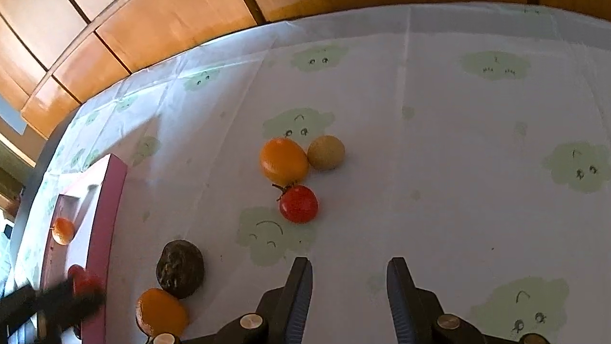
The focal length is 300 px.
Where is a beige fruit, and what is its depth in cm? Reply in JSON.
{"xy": [325, 152], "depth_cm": 20.5}
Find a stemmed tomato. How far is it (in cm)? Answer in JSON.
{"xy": [298, 204], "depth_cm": 19.1}
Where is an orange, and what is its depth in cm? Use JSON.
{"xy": [160, 311], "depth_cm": 15.9}
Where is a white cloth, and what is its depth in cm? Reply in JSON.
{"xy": [499, 160], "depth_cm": 18.8}
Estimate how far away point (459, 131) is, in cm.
20.7
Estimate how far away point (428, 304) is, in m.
0.087
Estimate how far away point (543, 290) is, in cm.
14.2
